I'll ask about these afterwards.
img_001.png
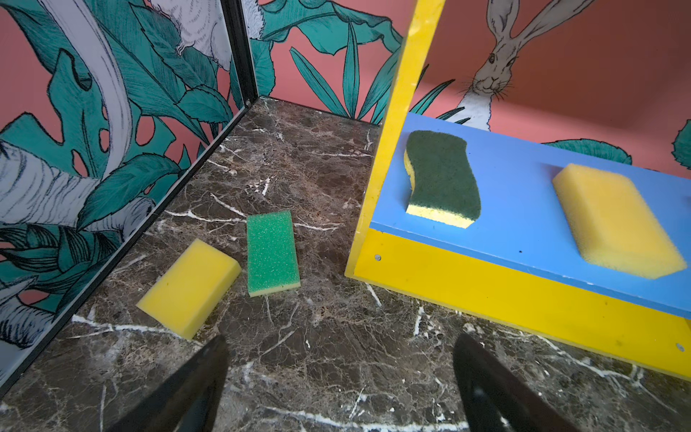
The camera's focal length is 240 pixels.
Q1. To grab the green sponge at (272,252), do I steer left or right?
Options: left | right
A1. left

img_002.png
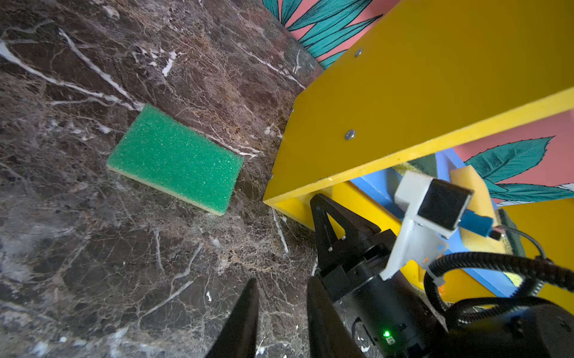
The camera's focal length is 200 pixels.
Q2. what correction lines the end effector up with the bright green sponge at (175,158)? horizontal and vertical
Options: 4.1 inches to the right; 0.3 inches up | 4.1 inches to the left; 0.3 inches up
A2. 4.1 inches to the left; 0.3 inches up

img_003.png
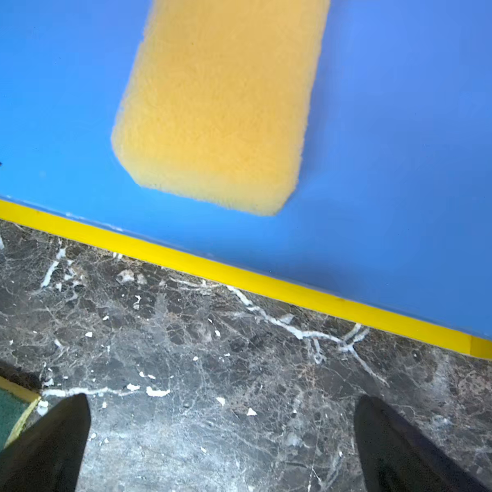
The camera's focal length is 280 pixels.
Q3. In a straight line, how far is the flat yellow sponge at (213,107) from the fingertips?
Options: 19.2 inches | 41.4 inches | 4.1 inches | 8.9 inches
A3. 4.1 inches

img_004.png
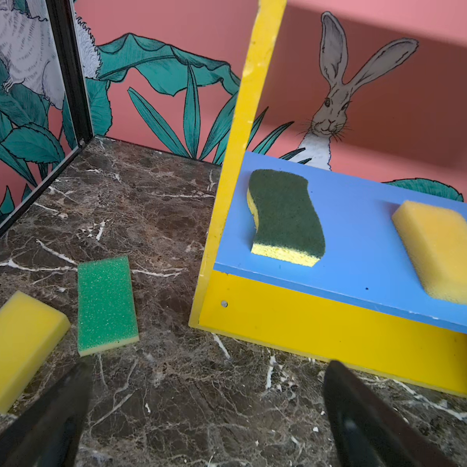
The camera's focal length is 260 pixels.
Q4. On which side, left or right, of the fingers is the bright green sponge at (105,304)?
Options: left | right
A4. left

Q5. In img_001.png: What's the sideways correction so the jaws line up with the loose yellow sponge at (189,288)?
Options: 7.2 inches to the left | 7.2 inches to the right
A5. 7.2 inches to the left

